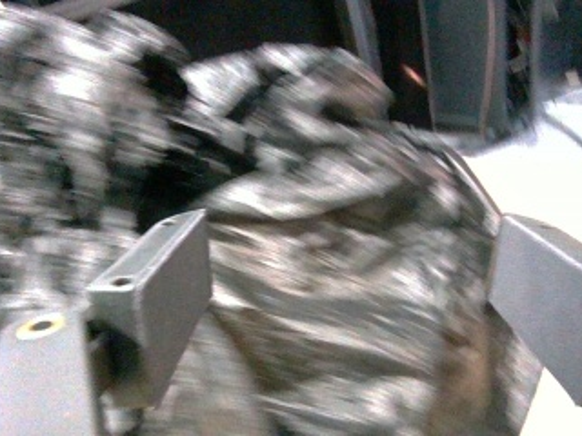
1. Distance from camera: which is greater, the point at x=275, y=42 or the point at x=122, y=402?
the point at x=275, y=42
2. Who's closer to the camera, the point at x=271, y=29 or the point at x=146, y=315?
the point at x=146, y=315
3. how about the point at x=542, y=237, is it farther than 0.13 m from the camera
no
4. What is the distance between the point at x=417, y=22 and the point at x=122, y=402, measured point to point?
1.64 m
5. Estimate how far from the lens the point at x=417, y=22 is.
1.44 m
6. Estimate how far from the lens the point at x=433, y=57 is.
1.52 m
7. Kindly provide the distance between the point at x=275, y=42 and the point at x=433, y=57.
0.63 m
